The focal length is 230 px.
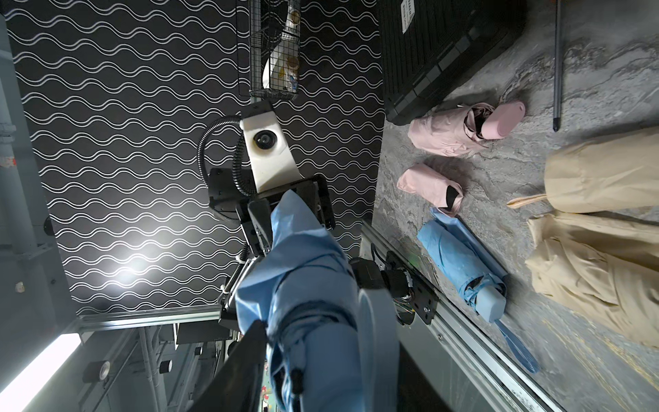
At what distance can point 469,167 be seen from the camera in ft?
1.35

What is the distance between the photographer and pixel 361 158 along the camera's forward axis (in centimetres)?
79.6

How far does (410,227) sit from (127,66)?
0.82m

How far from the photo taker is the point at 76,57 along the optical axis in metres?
0.56

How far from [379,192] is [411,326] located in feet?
1.18

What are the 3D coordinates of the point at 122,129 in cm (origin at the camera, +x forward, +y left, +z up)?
(61.7, 52.9, 17.9)

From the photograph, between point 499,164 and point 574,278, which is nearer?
point 574,278

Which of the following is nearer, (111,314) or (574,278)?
(574,278)

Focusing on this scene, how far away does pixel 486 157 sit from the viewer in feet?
1.25

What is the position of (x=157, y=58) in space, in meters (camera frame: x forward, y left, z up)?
(0.600, 0.421, 0.347)

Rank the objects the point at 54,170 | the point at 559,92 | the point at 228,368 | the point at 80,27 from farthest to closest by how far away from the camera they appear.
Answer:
1. the point at 54,170
2. the point at 80,27
3. the point at 559,92
4. the point at 228,368

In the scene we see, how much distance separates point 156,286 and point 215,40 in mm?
714

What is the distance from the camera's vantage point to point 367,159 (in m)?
0.80

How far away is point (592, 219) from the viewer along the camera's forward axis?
0.811 ft

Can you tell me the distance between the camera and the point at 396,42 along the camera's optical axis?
1.633ft

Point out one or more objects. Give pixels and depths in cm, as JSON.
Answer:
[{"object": "pink umbrella", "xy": [463, 128], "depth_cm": 35.0}]

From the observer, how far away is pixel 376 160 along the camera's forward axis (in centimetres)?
81.0

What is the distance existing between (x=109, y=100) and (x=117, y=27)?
0.541 feet
